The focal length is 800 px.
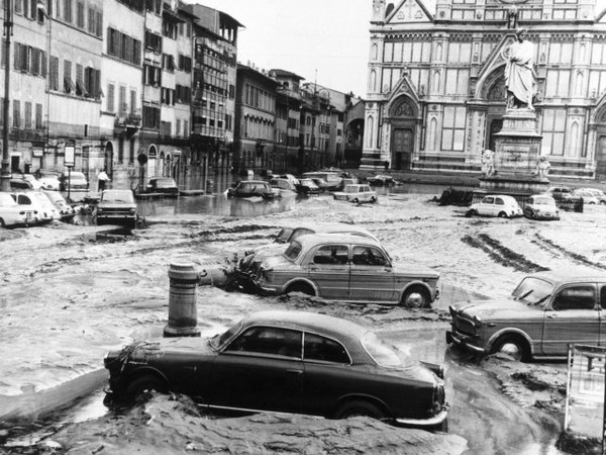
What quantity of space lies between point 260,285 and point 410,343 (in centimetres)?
356

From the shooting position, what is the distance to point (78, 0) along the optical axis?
165 ft

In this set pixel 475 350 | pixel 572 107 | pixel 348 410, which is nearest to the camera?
pixel 348 410

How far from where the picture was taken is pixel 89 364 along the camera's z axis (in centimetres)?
1084

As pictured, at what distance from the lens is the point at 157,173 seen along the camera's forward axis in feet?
224

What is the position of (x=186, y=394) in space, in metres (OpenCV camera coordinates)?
(-1.27, 1.81, 8.70)

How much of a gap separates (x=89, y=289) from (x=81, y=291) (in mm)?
309

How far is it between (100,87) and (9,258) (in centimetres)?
3632

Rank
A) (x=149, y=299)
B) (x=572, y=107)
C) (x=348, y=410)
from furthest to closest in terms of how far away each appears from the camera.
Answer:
1. (x=572, y=107)
2. (x=149, y=299)
3. (x=348, y=410)

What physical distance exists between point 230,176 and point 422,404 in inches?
2840

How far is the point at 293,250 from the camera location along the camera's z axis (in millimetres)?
16031

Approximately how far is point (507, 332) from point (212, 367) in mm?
5547

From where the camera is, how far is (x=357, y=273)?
51.4ft

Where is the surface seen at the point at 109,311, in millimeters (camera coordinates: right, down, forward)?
(-3477, 1516, 14422)

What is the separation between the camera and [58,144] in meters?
47.2

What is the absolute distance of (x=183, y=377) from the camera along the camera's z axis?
872 centimetres

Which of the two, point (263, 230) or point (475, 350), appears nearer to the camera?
point (475, 350)

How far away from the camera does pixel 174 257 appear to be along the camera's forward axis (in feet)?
72.1

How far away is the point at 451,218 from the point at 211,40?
1776 inches

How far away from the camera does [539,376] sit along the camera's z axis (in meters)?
11.5

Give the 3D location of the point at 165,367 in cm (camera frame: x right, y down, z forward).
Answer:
(-150, 152, 874)

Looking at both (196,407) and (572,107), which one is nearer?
(196,407)
